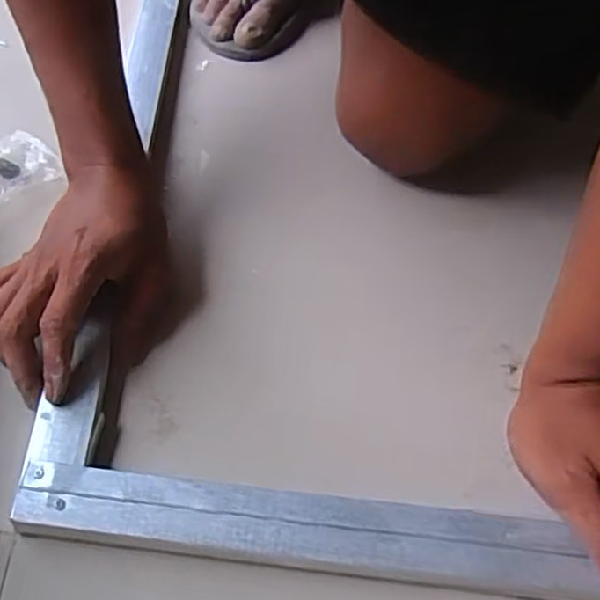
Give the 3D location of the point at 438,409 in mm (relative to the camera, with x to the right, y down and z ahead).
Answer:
(79, 66, 455)

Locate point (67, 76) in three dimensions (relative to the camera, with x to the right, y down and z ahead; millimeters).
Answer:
(-148, -142, 420)

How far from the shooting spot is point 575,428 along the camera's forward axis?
0.39 metres

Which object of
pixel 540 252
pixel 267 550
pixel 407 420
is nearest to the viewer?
pixel 267 550

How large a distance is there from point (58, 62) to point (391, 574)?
34.8 cm

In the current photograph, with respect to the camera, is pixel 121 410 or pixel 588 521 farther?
pixel 121 410

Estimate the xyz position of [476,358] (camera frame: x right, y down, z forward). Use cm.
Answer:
(10.5, 3.6, 47.5)

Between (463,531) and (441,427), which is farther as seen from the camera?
(441,427)

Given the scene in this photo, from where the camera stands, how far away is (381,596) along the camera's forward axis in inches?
15.32

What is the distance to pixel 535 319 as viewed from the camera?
0.49m

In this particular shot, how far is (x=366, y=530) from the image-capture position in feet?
1.25

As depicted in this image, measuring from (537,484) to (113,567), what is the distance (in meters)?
0.22

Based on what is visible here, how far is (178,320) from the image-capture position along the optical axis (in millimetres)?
458

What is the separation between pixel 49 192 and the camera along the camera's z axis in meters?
0.51

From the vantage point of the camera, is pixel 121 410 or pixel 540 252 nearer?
pixel 121 410

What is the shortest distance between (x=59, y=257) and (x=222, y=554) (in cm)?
18.9

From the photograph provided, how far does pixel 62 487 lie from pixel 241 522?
0.319 feet

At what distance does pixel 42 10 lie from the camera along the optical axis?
15.72 inches

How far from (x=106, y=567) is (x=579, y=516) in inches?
9.29

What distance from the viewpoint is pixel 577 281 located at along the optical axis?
0.40m

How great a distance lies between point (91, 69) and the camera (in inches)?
16.71

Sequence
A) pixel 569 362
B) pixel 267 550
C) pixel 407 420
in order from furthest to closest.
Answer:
pixel 407 420 > pixel 569 362 > pixel 267 550
